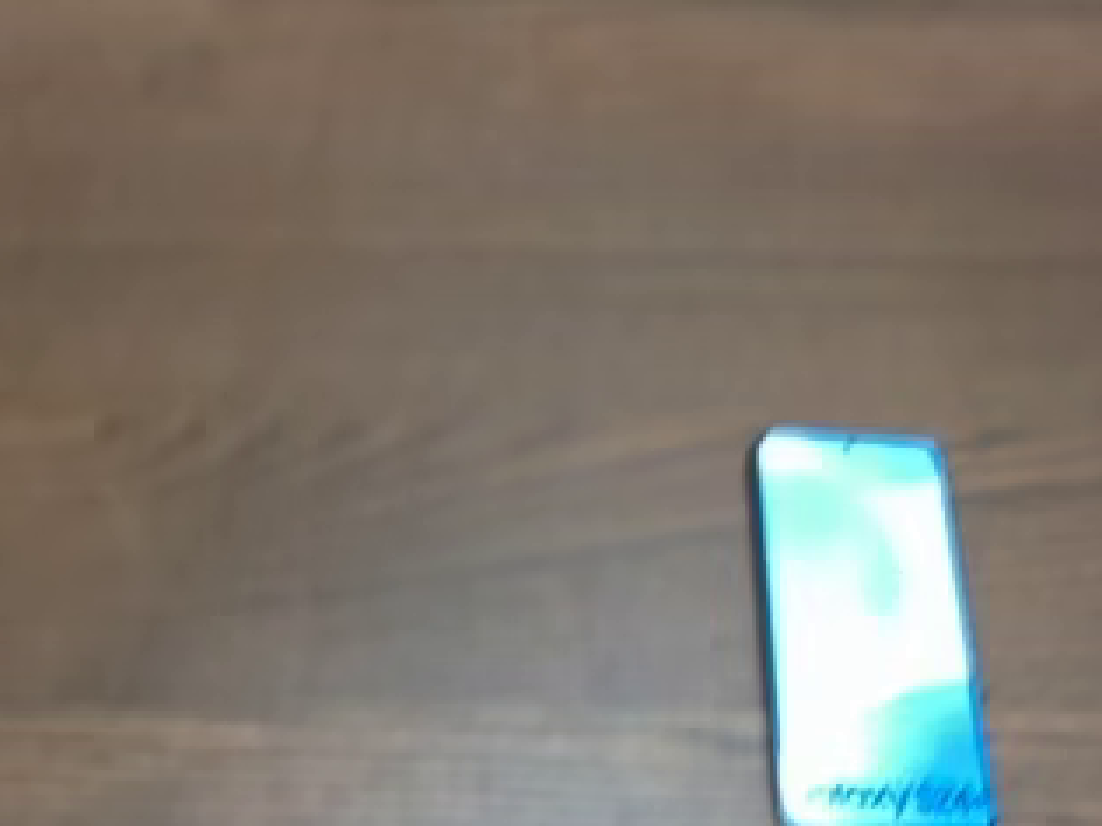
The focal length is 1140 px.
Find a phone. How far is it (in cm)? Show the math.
Position in the image: (869, 642)
Edge pixels: (767, 642), (966, 626)
Size in the image = sqrt((966 - 767)^2 + (642 - 626)^2) = 200 px
Actual size: about 7.6 cm
Depth = focal length * actual size / size in the image = 1140 * 7.6 / 200 = 43.3 cm
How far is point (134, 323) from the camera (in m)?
0.468
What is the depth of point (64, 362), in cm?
45.8
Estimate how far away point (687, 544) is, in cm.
43.8
